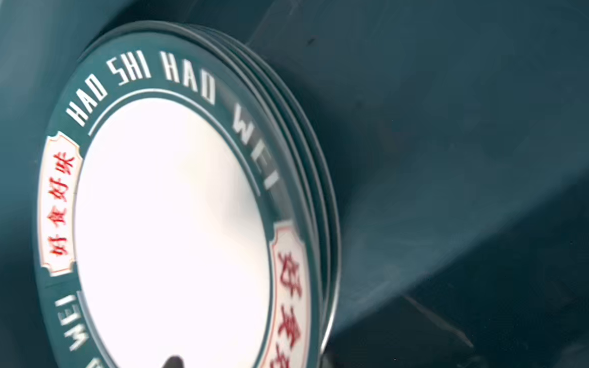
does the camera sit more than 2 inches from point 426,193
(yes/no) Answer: Yes.
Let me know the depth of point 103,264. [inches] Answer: Around 6.8 inches.
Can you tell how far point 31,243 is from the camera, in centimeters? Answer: Roughly 21.5 centimeters from the viewpoint.
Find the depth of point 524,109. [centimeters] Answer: Its depth is about 11.9 centimeters.
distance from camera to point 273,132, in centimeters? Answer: Roughly 10.8 centimeters from the viewpoint.
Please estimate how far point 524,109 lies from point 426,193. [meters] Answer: That's roughly 0.038 meters.
